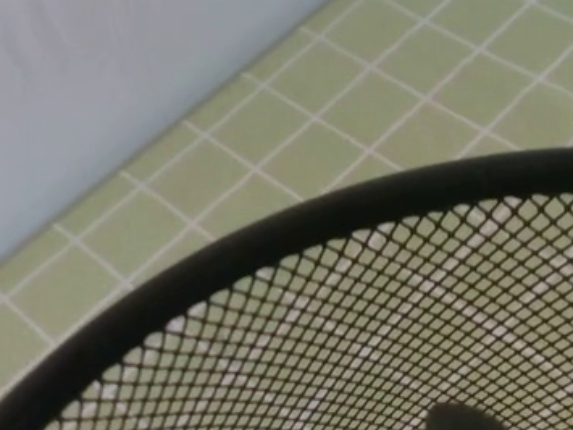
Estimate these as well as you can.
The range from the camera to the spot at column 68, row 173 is 530 mm.
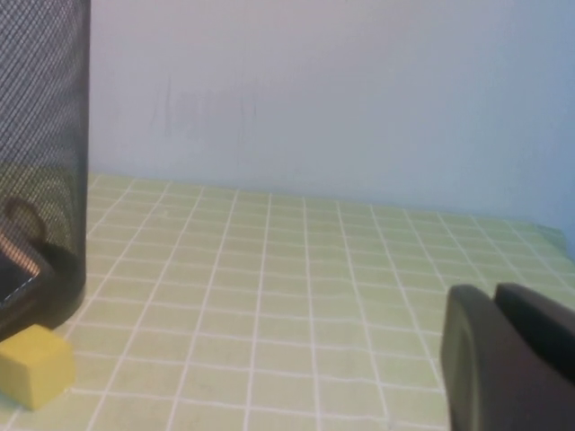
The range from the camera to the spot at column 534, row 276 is 639 mm.
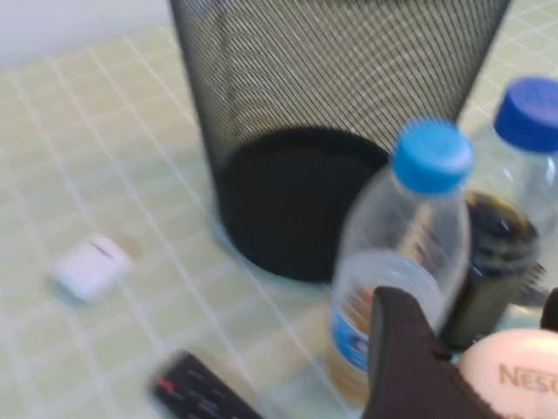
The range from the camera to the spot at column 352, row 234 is 269 mm.
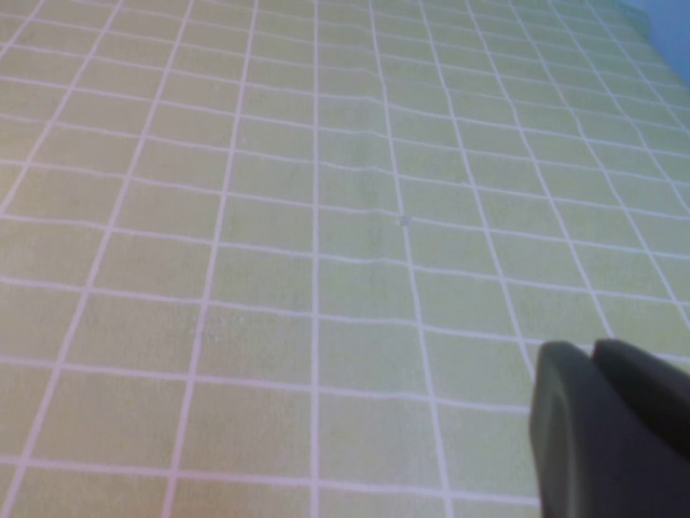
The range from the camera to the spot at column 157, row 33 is 481 mm.
